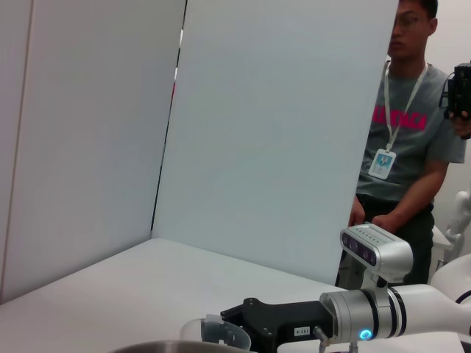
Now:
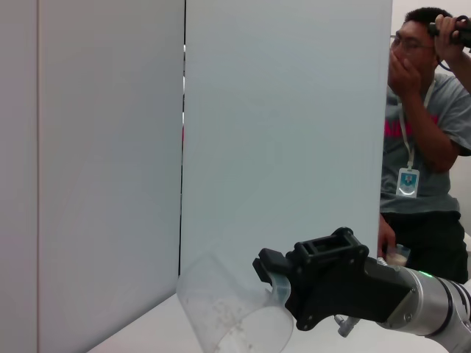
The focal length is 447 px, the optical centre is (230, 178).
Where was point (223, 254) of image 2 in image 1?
[198, 211]
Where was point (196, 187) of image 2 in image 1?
[179, 143]
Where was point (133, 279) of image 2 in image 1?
[106, 223]
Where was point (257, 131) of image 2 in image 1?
[248, 94]
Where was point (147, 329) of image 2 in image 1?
[115, 272]
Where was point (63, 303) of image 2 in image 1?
[34, 235]
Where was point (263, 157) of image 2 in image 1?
[250, 121]
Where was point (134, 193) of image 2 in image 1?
[117, 139]
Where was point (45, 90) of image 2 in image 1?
[39, 17]
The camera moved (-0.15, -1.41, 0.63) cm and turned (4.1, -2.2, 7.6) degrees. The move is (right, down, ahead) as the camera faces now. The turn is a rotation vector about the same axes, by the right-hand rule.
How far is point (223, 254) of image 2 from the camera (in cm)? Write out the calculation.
Same point in image 1: (198, 211)
Lens distortion: small
Corrected for the turn = (198, 211) rotated by (-4.1, 2.2, -7.6) degrees = (222, 246)
Parallax in y = 246 − 254 = -8 px, too small to triangulate
Depth by eye ≈ 91.3 cm
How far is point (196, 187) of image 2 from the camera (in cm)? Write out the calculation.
Same point in image 1: (179, 143)
Lens distortion: small
Corrected for the turn = (179, 143) rotated by (-4.1, 2.2, -7.6) degrees = (194, 181)
Parallax in y = 181 − 187 = -6 px, too small to triangulate
Depth by eye ≈ 92.0 cm
